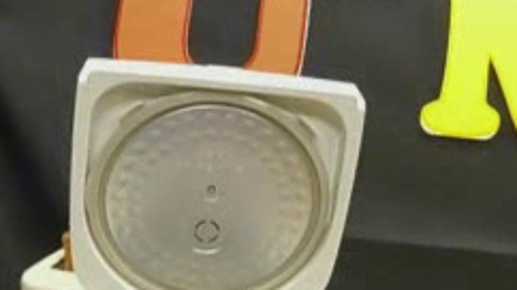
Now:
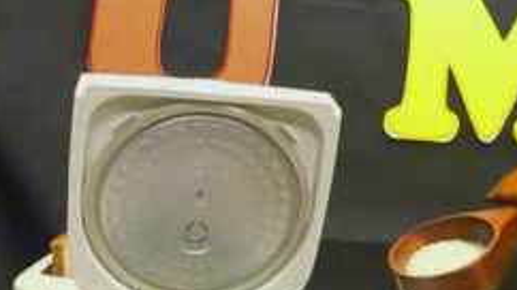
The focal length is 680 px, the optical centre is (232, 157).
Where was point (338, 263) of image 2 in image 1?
[363, 265]
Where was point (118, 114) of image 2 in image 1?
[124, 102]
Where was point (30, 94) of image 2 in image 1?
[51, 82]
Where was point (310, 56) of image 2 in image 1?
[345, 47]
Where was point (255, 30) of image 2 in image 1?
[287, 19]
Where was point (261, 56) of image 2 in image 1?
[293, 46]
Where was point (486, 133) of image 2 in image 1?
out of view
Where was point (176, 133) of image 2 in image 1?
[186, 123]
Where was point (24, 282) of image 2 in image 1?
[32, 276]
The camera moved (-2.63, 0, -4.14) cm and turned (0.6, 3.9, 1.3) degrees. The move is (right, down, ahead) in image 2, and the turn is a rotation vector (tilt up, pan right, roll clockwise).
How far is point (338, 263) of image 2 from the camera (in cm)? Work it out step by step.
Match in image 1: (363, 265)
Lens distortion: too large to triangulate
Estimated depth ≈ 98.6 cm
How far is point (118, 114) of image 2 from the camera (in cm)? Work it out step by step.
Match in image 1: (124, 102)
Lens distortion: too large to triangulate
Estimated depth ≈ 55.2 cm
